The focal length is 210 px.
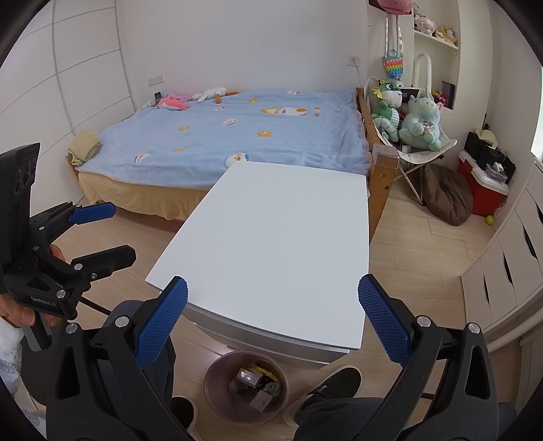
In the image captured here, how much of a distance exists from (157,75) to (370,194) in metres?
2.22

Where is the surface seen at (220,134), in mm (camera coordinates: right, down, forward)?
(-243, -403, 912)

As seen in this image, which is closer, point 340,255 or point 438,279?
point 340,255

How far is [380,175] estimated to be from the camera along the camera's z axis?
0.46 metres

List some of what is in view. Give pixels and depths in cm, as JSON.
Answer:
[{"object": "shoe", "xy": [334, 380], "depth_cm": 48.9}]

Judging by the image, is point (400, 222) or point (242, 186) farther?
point (400, 222)

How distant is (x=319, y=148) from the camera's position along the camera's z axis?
2.355 feet

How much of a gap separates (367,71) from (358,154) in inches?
36.71

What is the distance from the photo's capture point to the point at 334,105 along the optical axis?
3.716ft

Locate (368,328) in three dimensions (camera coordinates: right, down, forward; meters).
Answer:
(0.358, 0.400, 0.633)

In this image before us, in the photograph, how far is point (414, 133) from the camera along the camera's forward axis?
2.789ft

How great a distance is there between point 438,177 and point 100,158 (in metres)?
2.25

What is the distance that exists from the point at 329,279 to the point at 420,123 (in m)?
1.08

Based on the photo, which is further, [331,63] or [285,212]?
[331,63]

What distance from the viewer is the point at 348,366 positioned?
1.754 ft

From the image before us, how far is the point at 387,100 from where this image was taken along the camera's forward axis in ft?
2.93

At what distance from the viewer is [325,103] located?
3.835ft

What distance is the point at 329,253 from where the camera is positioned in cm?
31.8
